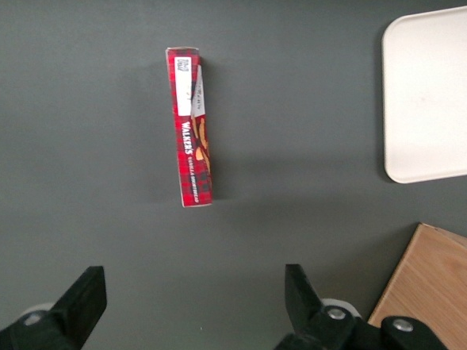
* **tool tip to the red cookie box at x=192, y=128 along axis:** 26 cm
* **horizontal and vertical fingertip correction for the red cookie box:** 2 cm to the left / 6 cm up
